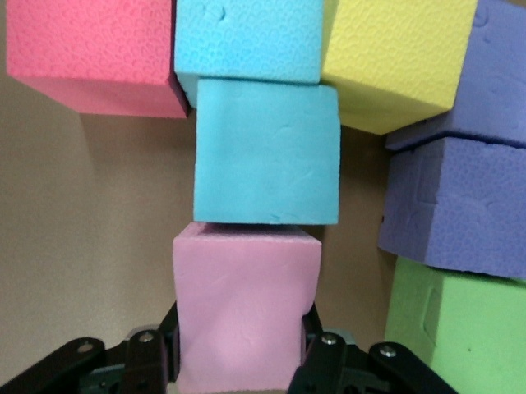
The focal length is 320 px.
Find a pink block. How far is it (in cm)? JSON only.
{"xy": [247, 279], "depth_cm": 12.6}
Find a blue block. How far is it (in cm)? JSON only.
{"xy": [267, 166], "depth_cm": 13.0}
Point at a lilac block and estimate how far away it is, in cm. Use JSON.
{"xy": [455, 213], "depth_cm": 14.0}
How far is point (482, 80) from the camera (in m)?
0.139
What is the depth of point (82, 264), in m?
0.181
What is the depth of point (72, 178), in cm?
17.8
